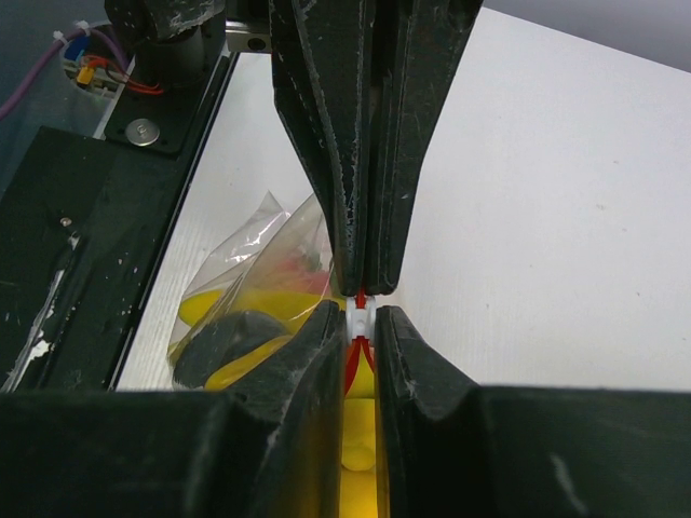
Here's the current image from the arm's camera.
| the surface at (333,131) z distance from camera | 12 cm. |
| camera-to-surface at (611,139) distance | 56 cm. |
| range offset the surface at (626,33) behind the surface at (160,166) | 20 cm. |
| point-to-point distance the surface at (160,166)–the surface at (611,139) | 52 cm. |
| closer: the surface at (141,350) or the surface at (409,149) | The surface at (409,149). |
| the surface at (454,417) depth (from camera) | 4 cm. |
